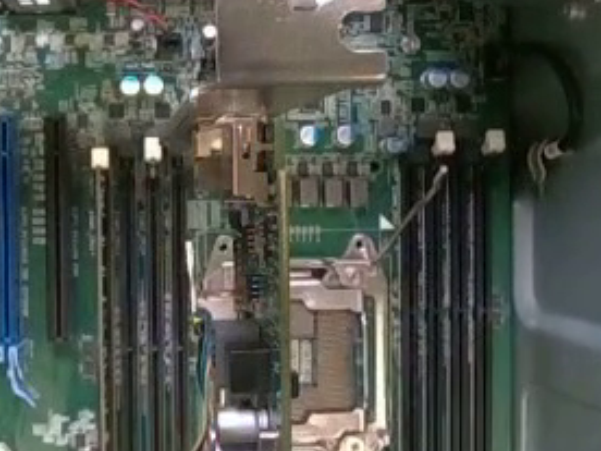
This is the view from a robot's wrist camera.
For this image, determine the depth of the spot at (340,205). approx. 35.6 cm
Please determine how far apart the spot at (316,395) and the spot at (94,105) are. approx. 14.7 cm
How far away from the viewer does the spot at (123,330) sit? approx. 33.8 cm
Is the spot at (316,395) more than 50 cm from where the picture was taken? no
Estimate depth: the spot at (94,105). approx. 33.8 cm
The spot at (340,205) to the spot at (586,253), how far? approx. 9.3 cm
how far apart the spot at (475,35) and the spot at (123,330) approx. 18.7 cm
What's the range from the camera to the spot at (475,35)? approx. 36.8 cm
